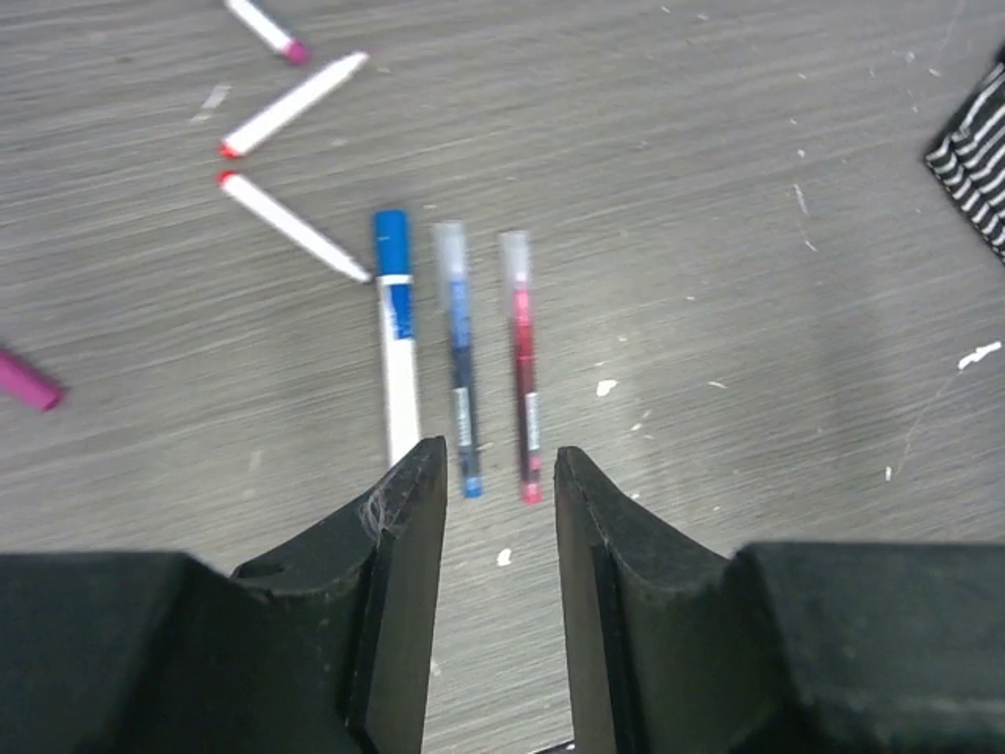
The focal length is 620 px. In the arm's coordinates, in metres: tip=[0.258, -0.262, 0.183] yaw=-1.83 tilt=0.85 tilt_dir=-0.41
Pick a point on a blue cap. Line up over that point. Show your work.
Blue cap: pixel (393, 242)
Going straight down, the gripper lands at: (441, 395)
Error right in the picture ≈ -0.025 m
Error up in the picture ≈ 0.075 m
Picture right, in the arm's axes = (cos(yaw), sin(yaw)) = (cos(-1.83), sin(-1.83)) = (-0.256, -0.967)
Picture up, in the arm's axes = (-sin(yaw), cos(yaw)) = (0.967, -0.256)
Move = error right × picture right + error up × picture up = -0.025 × (-0.256, -0.967) + 0.075 × (0.967, -0.256) = (0.079, 0.005) m
Target = tip + move = (0.258, -0.262) + (0.079, 0.005) = (0.337, -0.257) m
Distance to move = √(0.079² + 0.005²) = 0.079 m
Already lined up (within 0.02 m)? 0.079 ≥ 0.02, so no
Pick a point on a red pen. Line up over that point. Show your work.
Red pen: pixel (514, 242)
Going straight down, the gripper lands at: (441, 395)
Error right in the picture ≈ 0.035 m
Error up in the picture ≈ 0.079 m
Picture right, in the arm's axes = (cos(yaw), sin(yaw)) = (cos(-1.83), sin(-1.83)) = (-0.256, -0.967)
Picture up, in the arm's axes = (-sin(yaw), cos(yaw)) = (0.967, -0.256)
Move = error right × picture right + error up × picture up = 0.035 × (-0.256, -0.967) + 0.079 × (0.967, -0.256) = (0.067, -0.054) m
Target = tip + move = (0.258, -0.262) + (0.067, -0.054) = (0.325, -0.316) m
Distance to move = √(0.067² + (-0.054)²) = 0.086 m
Already lined up (within 0.02 m)? 0.086 ≥ 0.02, so no
